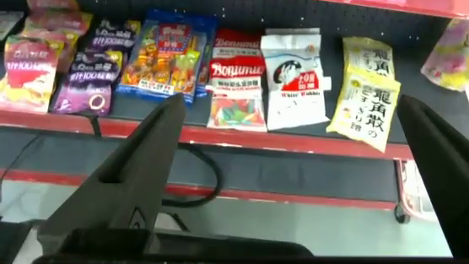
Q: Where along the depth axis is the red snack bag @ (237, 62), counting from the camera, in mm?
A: roughly 622 mm
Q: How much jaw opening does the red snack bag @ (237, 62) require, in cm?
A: roughly 11.1 cm
